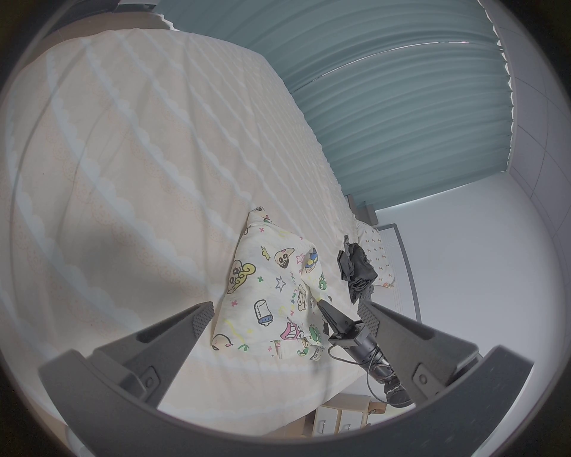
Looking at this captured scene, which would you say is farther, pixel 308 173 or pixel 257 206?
pixel 308 173

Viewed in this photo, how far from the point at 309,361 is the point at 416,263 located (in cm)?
154.7

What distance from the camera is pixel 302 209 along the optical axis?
0.458m

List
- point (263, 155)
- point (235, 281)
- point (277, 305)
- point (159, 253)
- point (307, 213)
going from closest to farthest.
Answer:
point (159, 253) < point (235, 281) < point (277, 305) < point (263, 155) < point (307, 213)

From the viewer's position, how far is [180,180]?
16.5 centimetres

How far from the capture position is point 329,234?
0.638 metres

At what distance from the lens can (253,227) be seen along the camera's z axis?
0.761 ft

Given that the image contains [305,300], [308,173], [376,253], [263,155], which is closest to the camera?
[305,300]

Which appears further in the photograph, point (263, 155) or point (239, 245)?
point (263, 155)

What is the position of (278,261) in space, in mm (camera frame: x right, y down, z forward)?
(-10, 52, 242)

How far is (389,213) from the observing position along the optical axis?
5.685 feet

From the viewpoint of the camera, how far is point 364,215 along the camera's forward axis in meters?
1.814

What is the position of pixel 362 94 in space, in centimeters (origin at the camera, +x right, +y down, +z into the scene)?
(63.1, -108.7, 91.4)

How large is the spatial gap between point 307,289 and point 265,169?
27.8 centimetres

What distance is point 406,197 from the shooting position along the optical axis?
162.8 centimetres

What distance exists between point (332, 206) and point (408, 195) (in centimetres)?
156.0

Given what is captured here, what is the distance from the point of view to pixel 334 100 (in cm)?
100.3

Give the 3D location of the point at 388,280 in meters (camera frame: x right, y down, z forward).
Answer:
(0.956, 0.477, 1.207)

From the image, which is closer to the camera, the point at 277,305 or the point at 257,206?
the point at 277,305

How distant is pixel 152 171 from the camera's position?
0.135m

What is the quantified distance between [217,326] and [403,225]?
200.3 centimetres

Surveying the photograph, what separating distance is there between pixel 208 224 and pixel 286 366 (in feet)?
0.903

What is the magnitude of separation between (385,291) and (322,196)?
1.194 m
